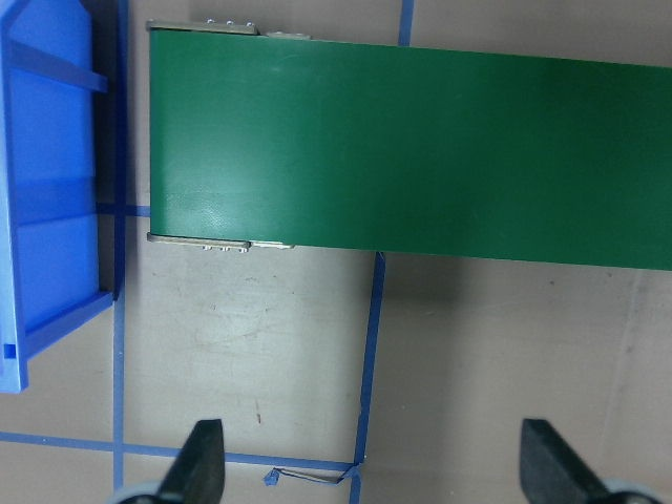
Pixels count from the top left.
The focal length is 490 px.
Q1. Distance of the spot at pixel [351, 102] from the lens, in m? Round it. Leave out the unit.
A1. 0.36

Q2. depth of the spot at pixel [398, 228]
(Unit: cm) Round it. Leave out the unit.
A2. 37

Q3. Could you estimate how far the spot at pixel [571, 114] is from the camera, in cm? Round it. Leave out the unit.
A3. 36

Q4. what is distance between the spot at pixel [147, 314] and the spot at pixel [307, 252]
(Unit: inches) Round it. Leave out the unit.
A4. 6

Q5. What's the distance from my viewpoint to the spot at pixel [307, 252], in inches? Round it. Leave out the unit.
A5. 18

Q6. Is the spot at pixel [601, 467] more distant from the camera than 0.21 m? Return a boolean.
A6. true

